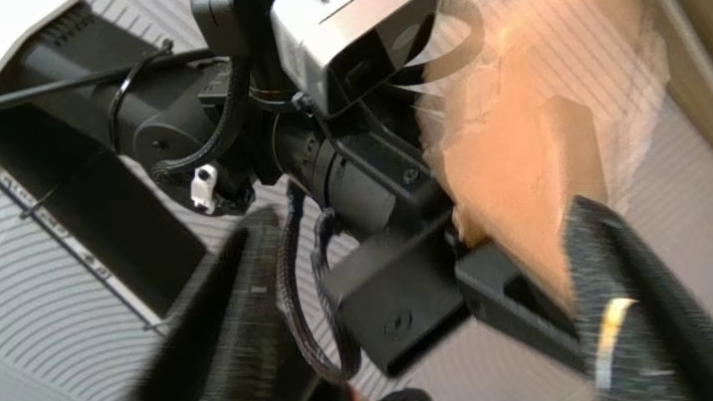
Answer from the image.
Question: What's the camera depth reading for the surface at (702, 34)?
A: 101.7cm
B: 51.3cm
Answer: B

Question: Judging from the image, how far is the surface at (81, 50) from the surface at (517, 365)?
A: 61.0cm
B: 194.1cm
C: 34.2cm
D: 108.9cm
Answer: A

Question: Please determine whether the surface at (493, 395) is closer to the camera than the surface at (38, 40).
A: Yes
B: No
Answer: B

Question: Could you figure out which of the surface at (255, 165) and the surface at (517, 365) is farther away?
A: the surface at (255, 165)
B: the surface at (517, 365)
Answer: B

